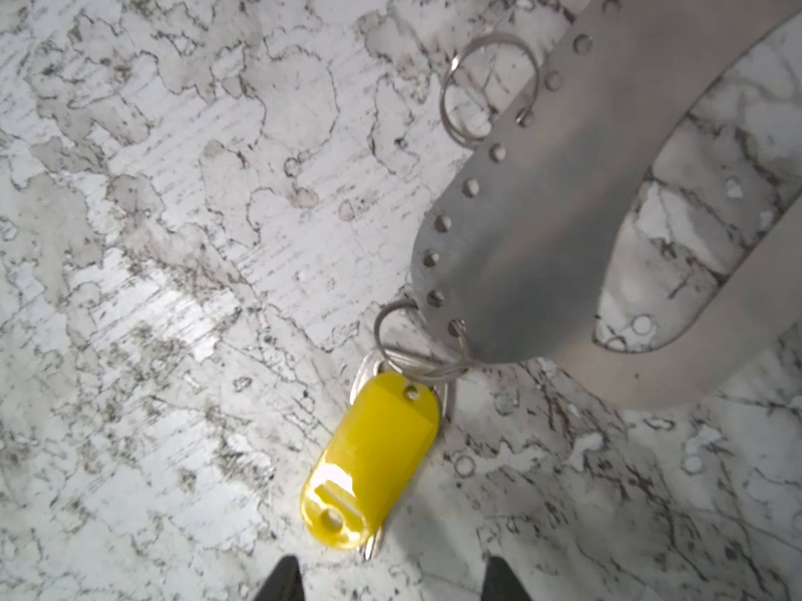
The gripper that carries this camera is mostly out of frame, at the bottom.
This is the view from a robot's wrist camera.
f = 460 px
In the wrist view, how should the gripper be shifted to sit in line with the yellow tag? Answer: 1mm to the left, 12mm up
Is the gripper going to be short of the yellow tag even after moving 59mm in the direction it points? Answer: no
